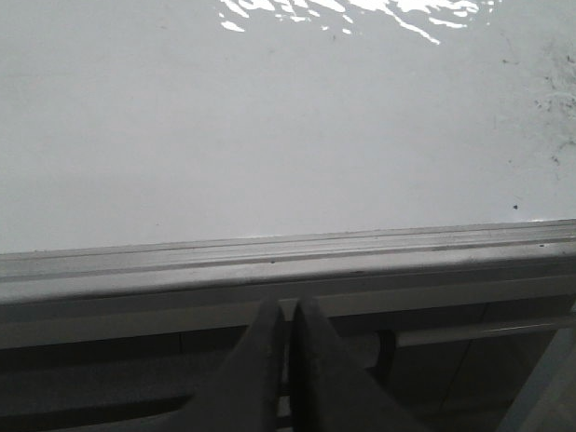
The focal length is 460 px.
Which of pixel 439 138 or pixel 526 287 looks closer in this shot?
pixel 439 138

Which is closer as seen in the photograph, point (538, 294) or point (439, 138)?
point (439, 138)

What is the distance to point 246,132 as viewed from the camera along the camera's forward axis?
0.207m

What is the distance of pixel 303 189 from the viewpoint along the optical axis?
8.30 inches

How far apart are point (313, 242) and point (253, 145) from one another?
0.052m

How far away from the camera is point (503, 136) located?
23.1 cm

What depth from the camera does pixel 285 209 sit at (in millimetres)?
209

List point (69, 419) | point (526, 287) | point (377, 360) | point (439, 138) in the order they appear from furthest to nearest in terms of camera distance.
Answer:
1. point (377, 360)
2. point (69, 419)
3. point (526, 287)
4. point (439, 138)

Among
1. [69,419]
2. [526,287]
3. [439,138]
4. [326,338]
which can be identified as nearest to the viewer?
[326,338]

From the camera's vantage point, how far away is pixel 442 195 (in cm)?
22.3

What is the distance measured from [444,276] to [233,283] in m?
0.102

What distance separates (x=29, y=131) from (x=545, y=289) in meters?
0.265

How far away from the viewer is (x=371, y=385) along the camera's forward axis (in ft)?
0.251

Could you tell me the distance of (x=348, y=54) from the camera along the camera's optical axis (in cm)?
21.7

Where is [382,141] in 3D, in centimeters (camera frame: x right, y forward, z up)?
(4.5, 21.9, 3.6)

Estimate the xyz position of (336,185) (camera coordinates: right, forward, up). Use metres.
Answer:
(0.023, 0.214, 0.014)

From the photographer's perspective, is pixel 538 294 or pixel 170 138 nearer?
pixel 170 138

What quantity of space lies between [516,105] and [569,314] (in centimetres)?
19.5

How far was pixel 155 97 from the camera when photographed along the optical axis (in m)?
0.200

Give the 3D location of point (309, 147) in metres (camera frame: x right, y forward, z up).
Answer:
(0.010, 0.212, 0.032)

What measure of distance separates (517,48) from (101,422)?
0.331 m

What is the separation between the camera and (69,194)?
19.2cm

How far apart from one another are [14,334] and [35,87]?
0.340 ft
